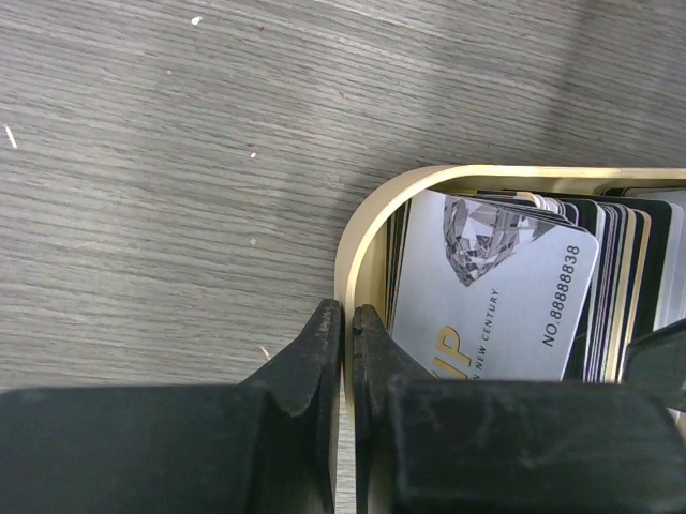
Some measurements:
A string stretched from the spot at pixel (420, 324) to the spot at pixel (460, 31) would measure 10 centimetres.
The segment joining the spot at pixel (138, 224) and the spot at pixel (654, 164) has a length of 20 centimetres.
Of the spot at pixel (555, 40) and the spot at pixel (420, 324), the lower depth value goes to the spot at pixel (420, 324).
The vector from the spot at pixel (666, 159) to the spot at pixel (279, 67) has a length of 16 centimetres.
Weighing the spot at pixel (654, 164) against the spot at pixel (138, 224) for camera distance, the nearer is the spot at pixel (138, 224).
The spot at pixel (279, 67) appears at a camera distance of 16 centimetres.
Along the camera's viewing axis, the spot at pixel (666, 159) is 18 centimetres out.
